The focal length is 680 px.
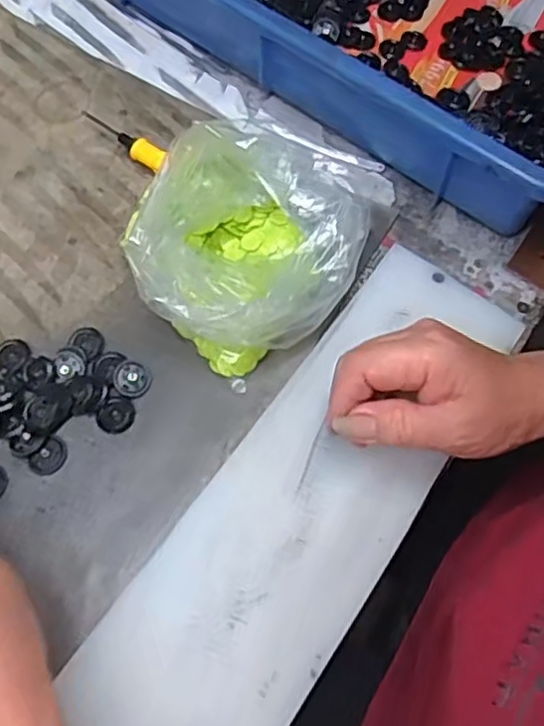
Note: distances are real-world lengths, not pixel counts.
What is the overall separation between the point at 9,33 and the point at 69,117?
0.317ft

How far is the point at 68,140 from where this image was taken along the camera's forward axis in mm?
445

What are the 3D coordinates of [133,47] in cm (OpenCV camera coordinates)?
(-10.4, -23.7, 48.1)

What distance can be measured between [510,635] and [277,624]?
0.107m

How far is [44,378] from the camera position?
0.377 m

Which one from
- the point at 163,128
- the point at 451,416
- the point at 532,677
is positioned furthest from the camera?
the point at 163,128

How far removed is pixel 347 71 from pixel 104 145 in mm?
172

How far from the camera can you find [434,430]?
0.317 meters

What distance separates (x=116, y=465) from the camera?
371 mm

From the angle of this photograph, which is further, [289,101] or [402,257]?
[289,101]

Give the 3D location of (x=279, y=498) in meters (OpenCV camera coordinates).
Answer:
(0.004, 0.066, 0.356)

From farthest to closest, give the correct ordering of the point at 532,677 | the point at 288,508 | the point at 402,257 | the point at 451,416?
the point at 402,257 > the point at 288,508 > the point at 451,416 > the point at 532,677

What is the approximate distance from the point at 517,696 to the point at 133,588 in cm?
17.2

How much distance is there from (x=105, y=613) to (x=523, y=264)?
1.002 ft

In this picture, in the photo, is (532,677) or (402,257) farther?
(402,257)

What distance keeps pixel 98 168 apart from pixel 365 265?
0.617ft

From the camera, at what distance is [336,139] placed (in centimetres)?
45.5

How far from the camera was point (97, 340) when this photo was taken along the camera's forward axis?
390 millimetres

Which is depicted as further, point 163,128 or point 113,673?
point 163,128

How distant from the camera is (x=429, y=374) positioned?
12.31 inches

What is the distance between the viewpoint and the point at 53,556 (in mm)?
351

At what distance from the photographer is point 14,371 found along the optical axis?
0.379 meters

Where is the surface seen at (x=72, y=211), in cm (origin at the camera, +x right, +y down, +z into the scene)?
(-12.8, -9.8, 42.7)
